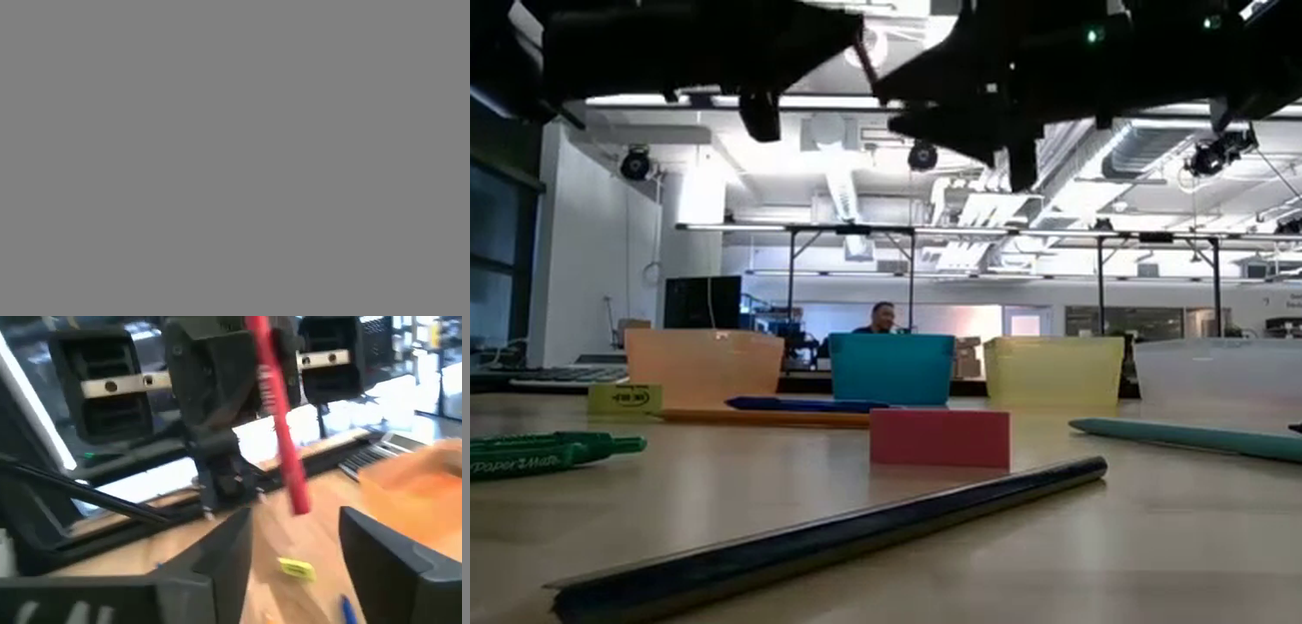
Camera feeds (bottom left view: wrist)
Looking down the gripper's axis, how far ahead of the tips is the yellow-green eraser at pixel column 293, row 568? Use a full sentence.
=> Only counting the approach direction, the yellow-green eraser at pixel column 293, row 568 is forward of the fingertip plane by 0.188 m.
